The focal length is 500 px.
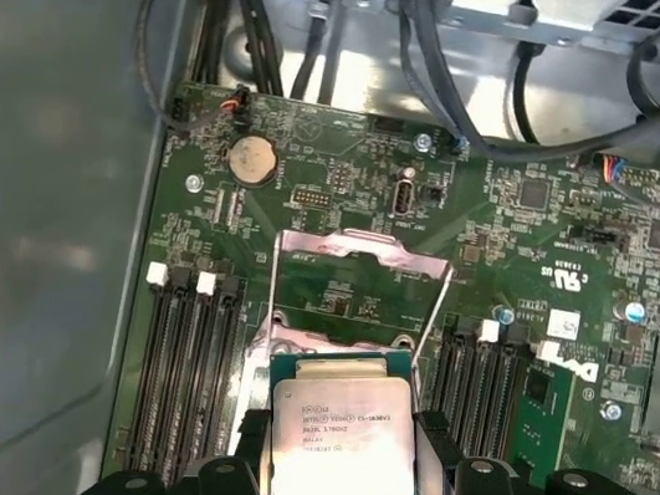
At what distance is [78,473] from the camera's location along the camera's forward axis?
199mm

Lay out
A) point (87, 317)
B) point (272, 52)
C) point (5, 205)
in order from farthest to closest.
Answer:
point (272, 52) > point (87, 317) > point (5, 205)

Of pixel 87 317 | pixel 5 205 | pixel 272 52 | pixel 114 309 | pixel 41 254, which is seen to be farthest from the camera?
pixel 272 52

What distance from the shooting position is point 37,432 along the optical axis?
158mm

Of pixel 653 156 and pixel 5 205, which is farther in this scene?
pixel 653 156

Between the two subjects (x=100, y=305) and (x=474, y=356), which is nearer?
(x=100, y=305)

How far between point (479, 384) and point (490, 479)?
112 millimetres

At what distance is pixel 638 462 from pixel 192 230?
21.7 cm

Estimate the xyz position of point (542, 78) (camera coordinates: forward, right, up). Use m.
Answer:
(0.229, 0.099, 0.078)

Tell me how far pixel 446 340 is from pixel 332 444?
81mm

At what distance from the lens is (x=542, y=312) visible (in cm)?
21.5

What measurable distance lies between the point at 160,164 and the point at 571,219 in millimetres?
181

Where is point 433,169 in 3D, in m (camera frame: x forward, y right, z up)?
(0.215, 0.045, 0.034)

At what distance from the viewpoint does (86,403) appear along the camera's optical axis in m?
0.190

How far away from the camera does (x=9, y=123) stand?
11.6 cm

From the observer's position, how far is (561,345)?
0.215m

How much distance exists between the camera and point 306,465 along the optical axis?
0.151 metres

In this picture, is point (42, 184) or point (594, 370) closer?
point (42, 184)

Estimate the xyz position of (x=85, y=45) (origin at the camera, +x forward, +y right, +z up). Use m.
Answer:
(0.142, -0.072, 0.060)

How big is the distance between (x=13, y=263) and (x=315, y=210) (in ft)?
0.387

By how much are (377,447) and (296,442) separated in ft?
0.081

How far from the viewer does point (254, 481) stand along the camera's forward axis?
0.105 meters

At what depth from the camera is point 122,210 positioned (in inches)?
7.53
